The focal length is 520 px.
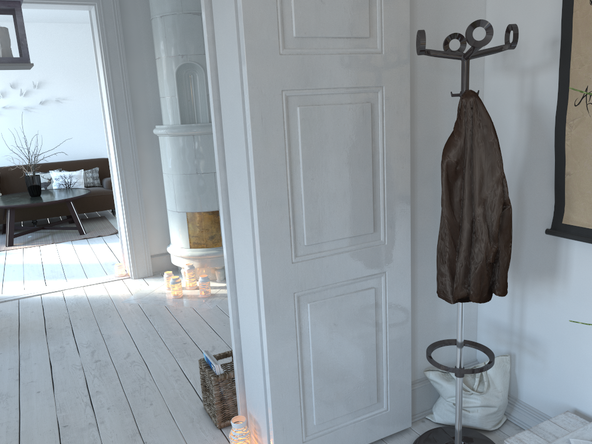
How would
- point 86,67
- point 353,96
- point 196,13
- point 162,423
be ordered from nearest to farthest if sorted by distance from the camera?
point 353,96
point 162,423
point 196,13
point 86,67

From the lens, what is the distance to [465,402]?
2.25 meters

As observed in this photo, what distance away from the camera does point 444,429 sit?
2242mm

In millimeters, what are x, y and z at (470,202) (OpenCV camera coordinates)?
(590, -66, 1767)

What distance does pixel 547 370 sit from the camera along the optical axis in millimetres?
2192

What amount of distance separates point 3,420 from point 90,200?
16.7ft

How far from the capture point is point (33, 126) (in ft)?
25.2

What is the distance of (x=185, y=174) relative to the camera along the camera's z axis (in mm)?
4263

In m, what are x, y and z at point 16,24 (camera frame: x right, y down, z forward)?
(-1.39, -0.98, 2.60)

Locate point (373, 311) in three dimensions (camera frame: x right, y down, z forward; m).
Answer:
(0.31, 0.36, 2.09)

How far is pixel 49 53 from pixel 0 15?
224 inches

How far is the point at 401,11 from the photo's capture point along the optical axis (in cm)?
192

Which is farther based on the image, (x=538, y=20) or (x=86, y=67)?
(x=86, y=67)

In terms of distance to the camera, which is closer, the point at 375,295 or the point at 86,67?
the point at 375,295

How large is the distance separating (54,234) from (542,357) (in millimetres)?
6179

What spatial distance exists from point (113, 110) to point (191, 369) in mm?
2456

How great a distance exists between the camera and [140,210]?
463cm

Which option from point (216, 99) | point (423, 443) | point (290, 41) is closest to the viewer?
point (290, 41)

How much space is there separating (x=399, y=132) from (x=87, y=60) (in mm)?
7163

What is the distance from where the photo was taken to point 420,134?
2.16 m

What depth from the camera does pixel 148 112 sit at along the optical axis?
457 centimetres

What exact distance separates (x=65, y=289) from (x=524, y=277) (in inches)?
148

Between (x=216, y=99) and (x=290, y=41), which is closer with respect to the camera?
(x=290, y=41)
